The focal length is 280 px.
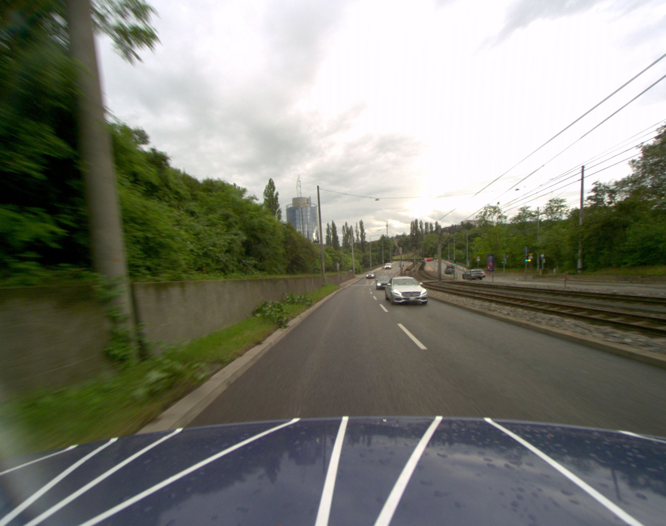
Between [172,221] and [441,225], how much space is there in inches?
1211

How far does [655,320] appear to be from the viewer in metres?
7.78

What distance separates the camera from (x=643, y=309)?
30.1 ft

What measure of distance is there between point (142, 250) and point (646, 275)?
107 feet

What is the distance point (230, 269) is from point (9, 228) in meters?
6.54

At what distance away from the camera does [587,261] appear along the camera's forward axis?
2843cm

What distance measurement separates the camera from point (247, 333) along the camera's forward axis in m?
7.12

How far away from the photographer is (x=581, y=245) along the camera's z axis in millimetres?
28806

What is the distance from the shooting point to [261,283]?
35.0 ft

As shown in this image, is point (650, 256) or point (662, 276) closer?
point (662, 276)

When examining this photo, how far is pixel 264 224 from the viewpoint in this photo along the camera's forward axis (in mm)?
11406

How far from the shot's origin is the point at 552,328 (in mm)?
7236

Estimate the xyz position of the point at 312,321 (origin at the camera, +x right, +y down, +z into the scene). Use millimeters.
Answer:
(-729, 2207, 10231)

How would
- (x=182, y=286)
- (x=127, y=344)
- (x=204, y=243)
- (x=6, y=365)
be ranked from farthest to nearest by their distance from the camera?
(x=204, y=243)
(x=182, y=286)
(x=127, y=344)
(x=6, y=365)

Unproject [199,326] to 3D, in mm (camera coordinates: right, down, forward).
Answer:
(-2921, 1405, 6159)

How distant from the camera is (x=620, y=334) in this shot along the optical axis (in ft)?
21.0

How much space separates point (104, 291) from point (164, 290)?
1382 millimetres

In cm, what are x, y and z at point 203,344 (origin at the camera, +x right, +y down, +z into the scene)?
(-276, 176, 600)

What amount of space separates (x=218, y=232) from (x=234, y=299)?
304 cm

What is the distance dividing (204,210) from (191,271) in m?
5.05

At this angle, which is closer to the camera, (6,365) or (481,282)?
(6,365)

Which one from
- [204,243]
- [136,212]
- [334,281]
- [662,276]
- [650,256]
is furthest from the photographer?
[334,281]
